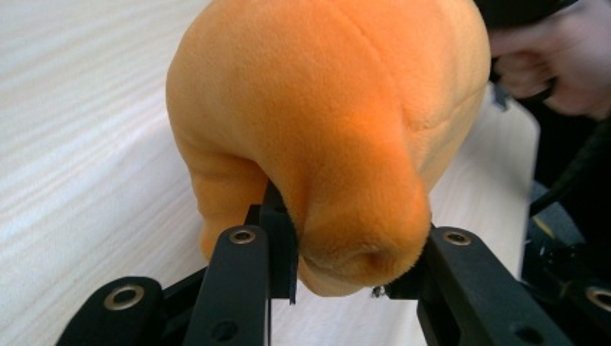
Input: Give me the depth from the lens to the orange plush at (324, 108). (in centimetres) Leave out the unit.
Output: 6.5
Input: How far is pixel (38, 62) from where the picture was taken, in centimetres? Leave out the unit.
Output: 19.2
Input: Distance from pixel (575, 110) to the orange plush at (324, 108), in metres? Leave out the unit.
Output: 0.280
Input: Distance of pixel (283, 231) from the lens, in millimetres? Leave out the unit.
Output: 77
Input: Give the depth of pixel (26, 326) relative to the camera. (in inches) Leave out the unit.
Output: 5.1
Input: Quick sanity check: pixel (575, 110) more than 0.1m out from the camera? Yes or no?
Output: yes
